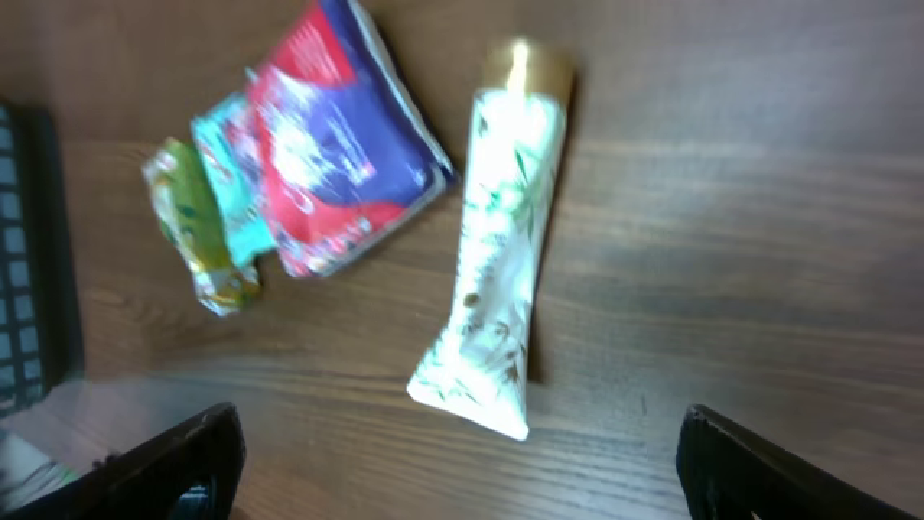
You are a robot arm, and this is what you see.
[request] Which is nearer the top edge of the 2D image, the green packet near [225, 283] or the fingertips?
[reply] The green packet near [225, 283] is nearer the top of the 2D image than the fingertips.
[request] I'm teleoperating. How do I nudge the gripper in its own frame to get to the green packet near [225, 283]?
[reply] Go 185 mm to the left, 100 mm down and 253 mm forward.
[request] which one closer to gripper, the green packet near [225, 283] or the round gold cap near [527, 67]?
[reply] The round gold cap is nearest.
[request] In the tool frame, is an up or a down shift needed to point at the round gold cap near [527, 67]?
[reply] Shift up.
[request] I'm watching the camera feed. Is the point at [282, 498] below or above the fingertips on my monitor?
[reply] In the picture, the point at [282, 498] is below the fingertips.
